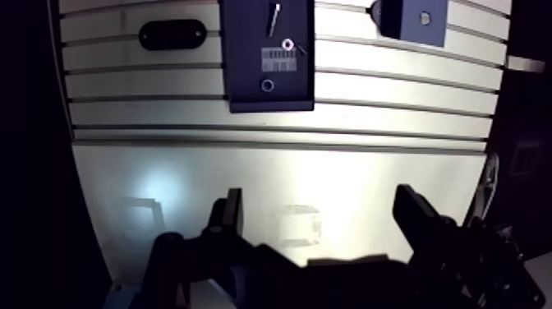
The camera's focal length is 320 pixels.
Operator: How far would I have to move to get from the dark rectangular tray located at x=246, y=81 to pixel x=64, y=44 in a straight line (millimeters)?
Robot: Approximately 322mm.
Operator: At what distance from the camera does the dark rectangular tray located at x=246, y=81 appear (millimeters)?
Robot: Roughly 462mm from the viewpoint.
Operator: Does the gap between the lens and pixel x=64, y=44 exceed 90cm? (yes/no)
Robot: No.
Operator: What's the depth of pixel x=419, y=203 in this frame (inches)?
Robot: Depth: 5.5in.
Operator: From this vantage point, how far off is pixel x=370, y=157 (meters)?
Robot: 0.517m from the camera.
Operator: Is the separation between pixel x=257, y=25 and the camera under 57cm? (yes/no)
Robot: Yes.
